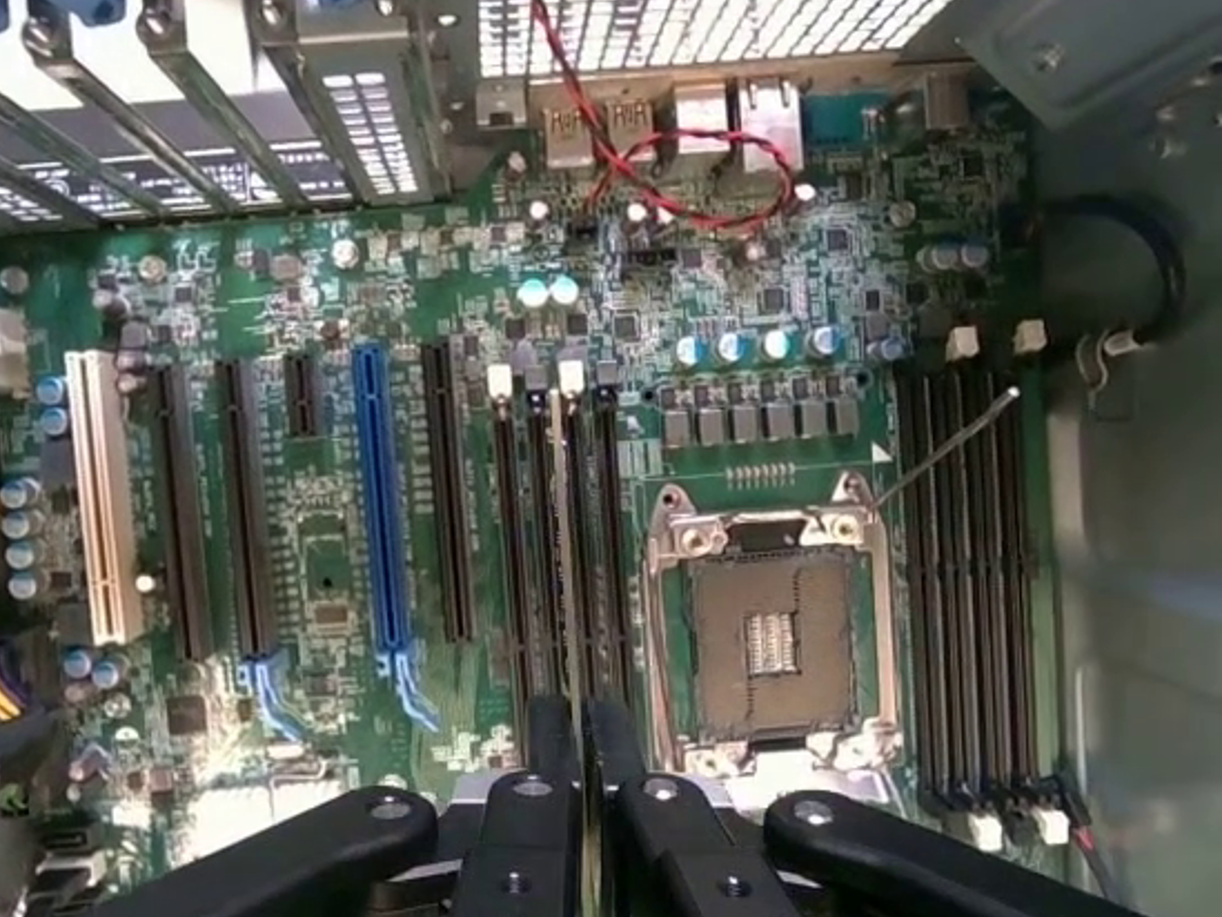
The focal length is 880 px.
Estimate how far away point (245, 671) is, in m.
0.257
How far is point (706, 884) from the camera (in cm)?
8.4
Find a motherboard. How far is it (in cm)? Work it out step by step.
Location: (363, 479)
Edges: (7, 511), (1044, 467)
Span in the image = √((1044 - 7)² + (511 - 467)²) = 1038 px
Real span ≈ 32.1 cm
Distance = focal length × real span / span in the image = 880 × 32.1 / 1038 = 27.2 cm
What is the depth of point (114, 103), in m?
0.178
